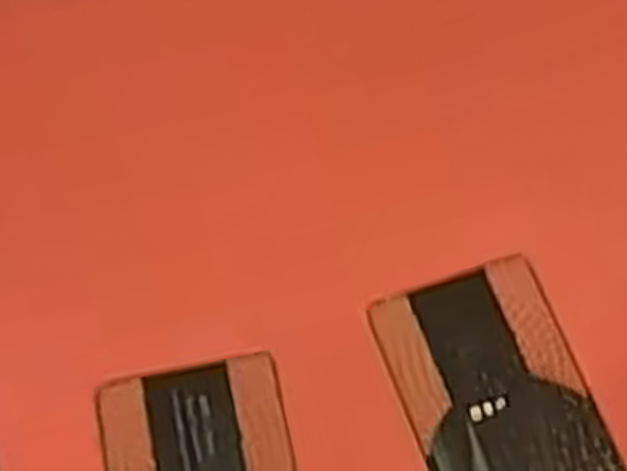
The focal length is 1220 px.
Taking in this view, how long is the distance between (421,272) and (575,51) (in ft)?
0.31

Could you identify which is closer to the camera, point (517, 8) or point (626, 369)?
point (626, 369)

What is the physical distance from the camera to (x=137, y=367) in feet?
1.08

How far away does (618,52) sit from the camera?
377 mm

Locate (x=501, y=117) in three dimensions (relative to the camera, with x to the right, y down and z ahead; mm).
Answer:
(57, -36, 372)

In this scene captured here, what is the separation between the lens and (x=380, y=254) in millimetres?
346

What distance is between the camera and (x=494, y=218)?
348 millimetres

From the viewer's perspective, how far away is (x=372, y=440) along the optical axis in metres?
0.32

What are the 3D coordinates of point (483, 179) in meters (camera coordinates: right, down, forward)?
(0.050, -0.016, 0.358)

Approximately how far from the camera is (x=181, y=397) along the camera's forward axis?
32.5cm

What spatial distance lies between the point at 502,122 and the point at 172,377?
0.13m

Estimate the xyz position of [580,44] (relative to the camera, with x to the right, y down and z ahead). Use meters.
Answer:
(0.084, -0.060, 0.384)

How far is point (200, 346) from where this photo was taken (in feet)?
1.09

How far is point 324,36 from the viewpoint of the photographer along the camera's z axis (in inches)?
15.98

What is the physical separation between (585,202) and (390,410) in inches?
3.32

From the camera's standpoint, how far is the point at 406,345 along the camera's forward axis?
330 millimetres

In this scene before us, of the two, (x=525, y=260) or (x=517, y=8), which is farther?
(x=517, y=8)

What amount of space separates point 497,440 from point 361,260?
0.06 metres
